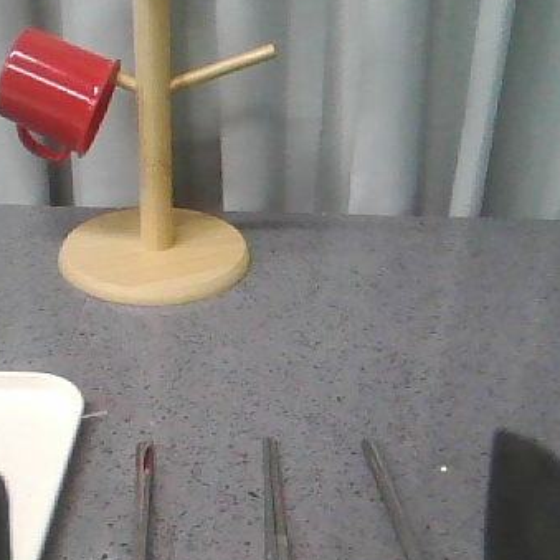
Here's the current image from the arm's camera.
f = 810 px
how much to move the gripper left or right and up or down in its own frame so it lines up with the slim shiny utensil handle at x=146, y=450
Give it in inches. left 2.2 in; down 6.5 in
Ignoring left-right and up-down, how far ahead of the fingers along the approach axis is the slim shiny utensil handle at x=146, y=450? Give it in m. 0.291 m
